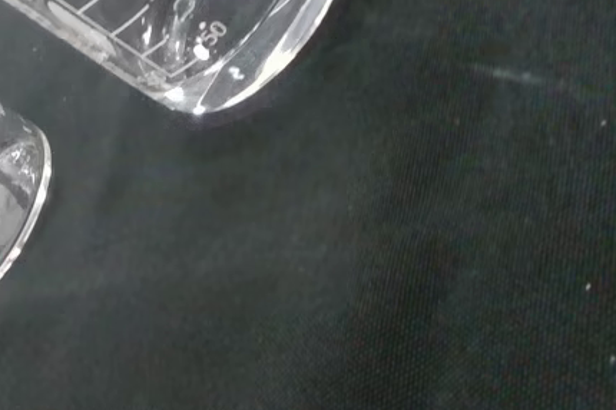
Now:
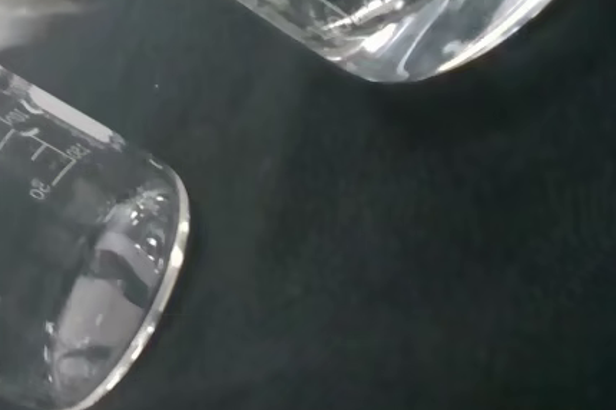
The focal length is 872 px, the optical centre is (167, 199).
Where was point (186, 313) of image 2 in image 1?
[47, 238]
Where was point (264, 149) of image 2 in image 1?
[111, 121]
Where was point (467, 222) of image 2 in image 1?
[223, 207]
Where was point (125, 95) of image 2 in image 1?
[8, 36]
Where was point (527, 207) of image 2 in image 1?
[254, 204]
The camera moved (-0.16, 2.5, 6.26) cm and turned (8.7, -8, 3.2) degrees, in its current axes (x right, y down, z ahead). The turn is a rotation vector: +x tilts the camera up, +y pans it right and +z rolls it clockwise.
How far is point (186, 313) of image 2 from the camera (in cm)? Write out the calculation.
Match in image 1: (47, 238)
Lens distortion: small
Without the rotation = (47, 238) rotated by (-8.7, 8, -3.2) degrees = (175, 375)
Shift in y = 375 - 313 = 62 px
Pixels from centre = 375 - 199 = 176 px
Depth = (focal length * move down - pixels from centre * move ahead) / shift = (872 * 2.5 - 176 * 6.26) / 62 = (2180 - 1101.76) / 62 = 1078.24 / 62 = 17.4 cm
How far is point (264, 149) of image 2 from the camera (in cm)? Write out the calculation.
Match in image 1: (111, 121)
Lens distortion: small
Without the rotation = (111, 121) rotated by (-8.7, 8, -3.2) degrees = (233, 254)
Shift in y = 254 - 149 = 105 px
Pixels from centre = 254 - 199 = 55 px
Depth = (focal length * move down - pixels from centre * move ahead) / shift = (872 * 2.5 - 55 * 6.26) / 105 = (2180 - 344.3) / 105 = 1835.7 / 105 = 17.5 cm
